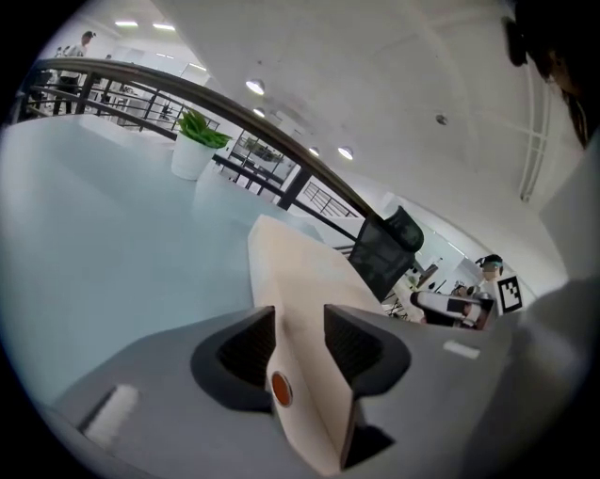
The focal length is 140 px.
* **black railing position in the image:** column 280, row 140
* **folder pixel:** column 302, row 280
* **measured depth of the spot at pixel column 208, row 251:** 0.6 ft
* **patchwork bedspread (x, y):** Not in this picture
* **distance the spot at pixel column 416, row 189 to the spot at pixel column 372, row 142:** 6.7 ft
